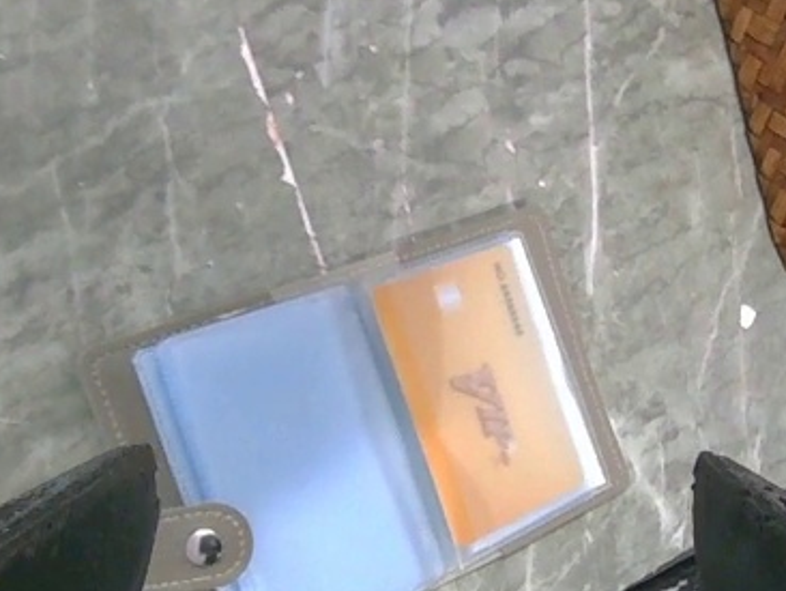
Along the viewing direction, how far away is the orange card? Tell me briefly.

Estimated at 11.7 inches.

Checking: how far is the orange card at (464, 334) from the card holder at (364, 409)? Tell me briefly.

Around 1.7 inches, point to point.

How far does the camera sit from the card holder at (364, 409)? Tell me briefly.

10.9 inches from the camera.

